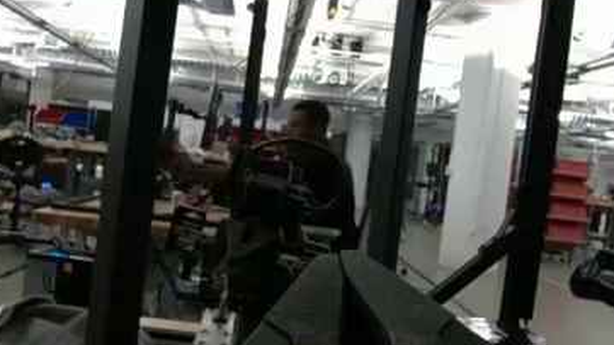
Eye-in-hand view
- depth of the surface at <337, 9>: 412.8 cm.
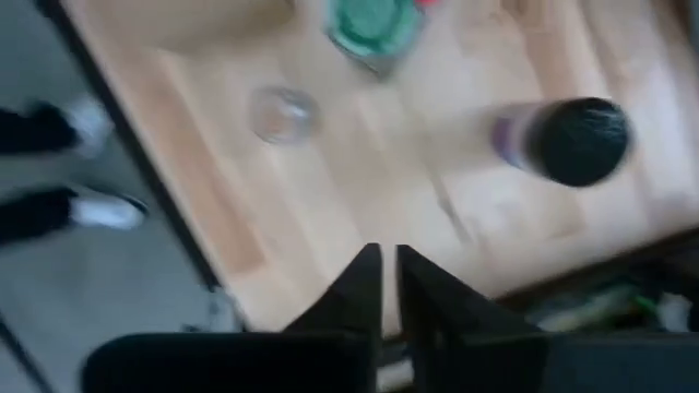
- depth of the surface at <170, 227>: 33.1 cm.
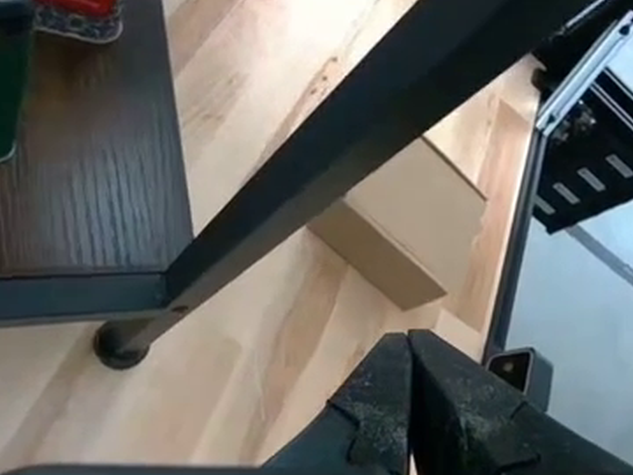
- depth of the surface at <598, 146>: 72.9 cm.
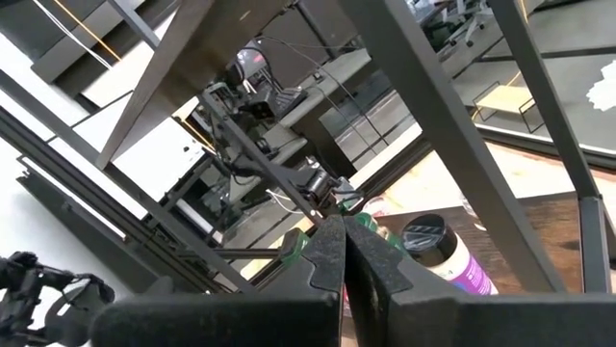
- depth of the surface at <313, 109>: 106.9 cm.
